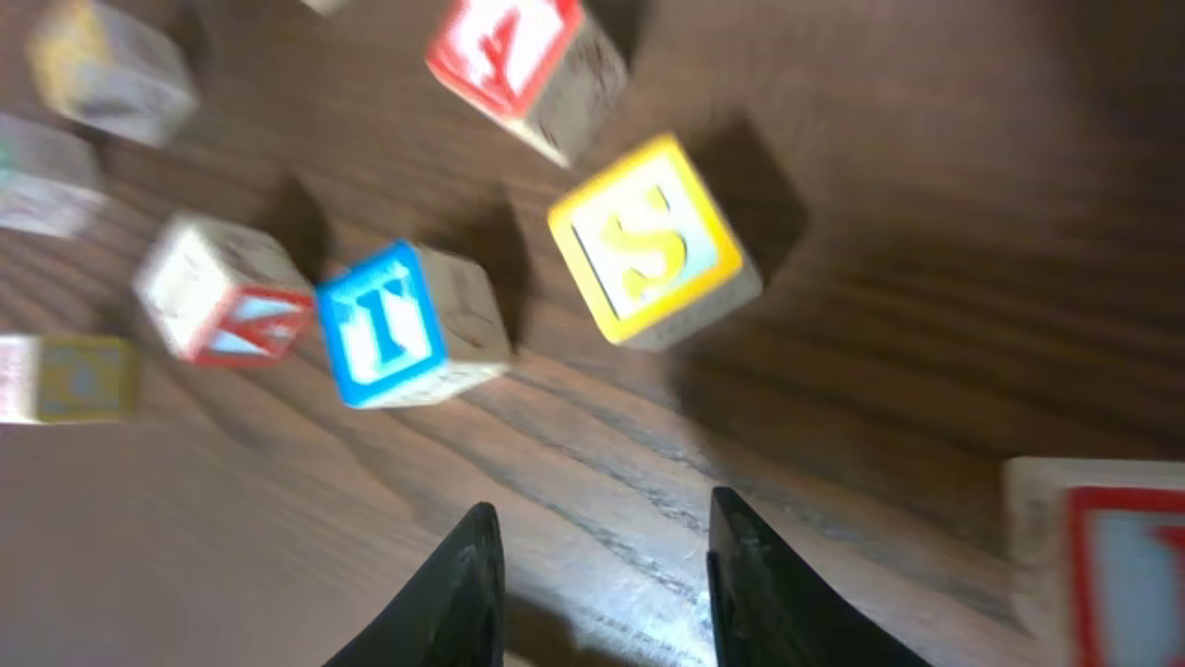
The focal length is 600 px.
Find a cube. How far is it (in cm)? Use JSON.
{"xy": [417, 343], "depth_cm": 13.3}
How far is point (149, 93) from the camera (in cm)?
20.7
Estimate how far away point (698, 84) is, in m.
0.144
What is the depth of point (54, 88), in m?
0.199
